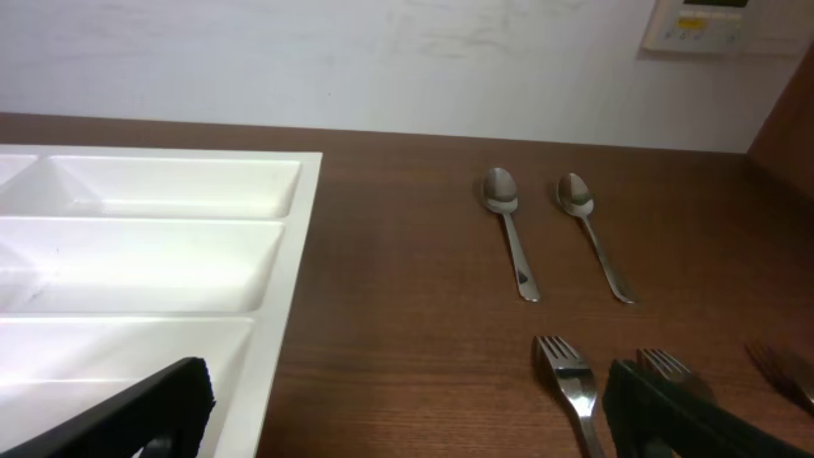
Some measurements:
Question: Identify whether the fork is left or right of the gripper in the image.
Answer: Relative to my fingers, the fork is on my right.

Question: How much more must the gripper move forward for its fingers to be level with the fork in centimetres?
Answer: The approach depth from the fingertips to the fork is about 13.1 centimeters.

